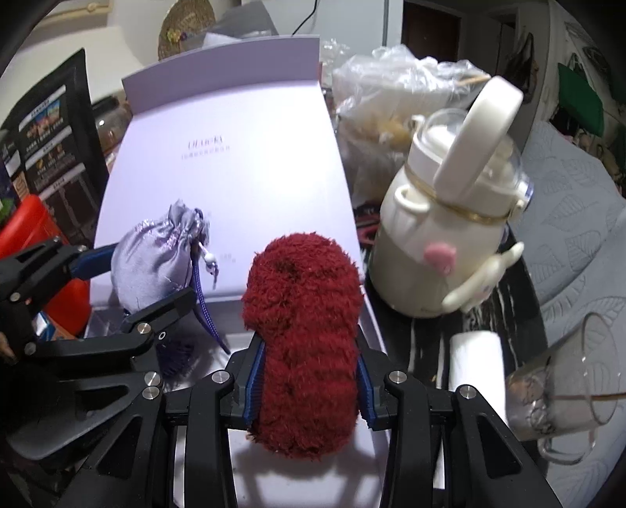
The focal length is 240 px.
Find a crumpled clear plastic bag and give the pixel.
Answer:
(391, 101)

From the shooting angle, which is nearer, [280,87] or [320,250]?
[320,250]

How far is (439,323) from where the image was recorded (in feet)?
0.647

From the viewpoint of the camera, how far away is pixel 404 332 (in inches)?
7.61

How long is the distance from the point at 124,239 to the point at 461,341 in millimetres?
257

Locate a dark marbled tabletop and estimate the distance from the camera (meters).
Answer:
(493, 308), 0.204 meters

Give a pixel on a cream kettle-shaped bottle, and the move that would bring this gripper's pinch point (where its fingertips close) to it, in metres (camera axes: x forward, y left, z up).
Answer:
(442,234), offset (-0.006, -0.077, 0.055)

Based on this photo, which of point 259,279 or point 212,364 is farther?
point 212,364

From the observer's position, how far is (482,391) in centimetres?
13.0

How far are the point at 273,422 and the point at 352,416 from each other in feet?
0.093

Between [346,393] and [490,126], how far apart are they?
4.90 inches

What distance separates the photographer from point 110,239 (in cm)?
15.2

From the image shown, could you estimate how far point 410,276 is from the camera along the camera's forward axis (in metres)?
0.156

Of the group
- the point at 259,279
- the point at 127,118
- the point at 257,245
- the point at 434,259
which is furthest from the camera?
the point at 127,118

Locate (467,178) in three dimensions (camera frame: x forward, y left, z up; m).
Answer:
(0.094, -0.078, 0.043)

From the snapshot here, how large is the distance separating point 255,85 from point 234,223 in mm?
166

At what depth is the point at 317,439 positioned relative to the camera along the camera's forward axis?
69 mm

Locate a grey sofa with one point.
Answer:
[575,218]

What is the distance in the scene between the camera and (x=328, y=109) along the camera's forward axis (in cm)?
20.2

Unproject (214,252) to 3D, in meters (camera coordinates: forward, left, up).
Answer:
(0.154, 0.063, 0.010)

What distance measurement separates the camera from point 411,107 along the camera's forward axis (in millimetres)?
176
